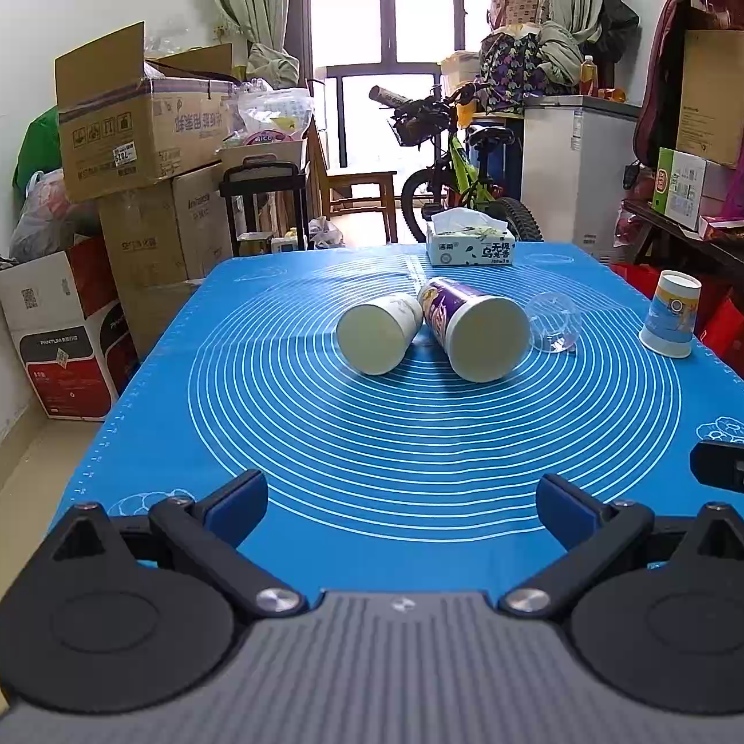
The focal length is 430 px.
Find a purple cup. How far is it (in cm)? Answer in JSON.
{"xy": [476, 335], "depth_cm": 36.9}
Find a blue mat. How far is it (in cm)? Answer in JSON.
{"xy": [404, 458], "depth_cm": 31.6}
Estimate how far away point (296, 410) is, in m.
0.365
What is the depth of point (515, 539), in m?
0.250
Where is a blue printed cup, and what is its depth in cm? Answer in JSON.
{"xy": [670, 321], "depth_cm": 41.3}
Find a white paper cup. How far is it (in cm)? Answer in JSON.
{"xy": [379, 338], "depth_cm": 38.8}
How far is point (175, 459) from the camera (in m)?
0.311
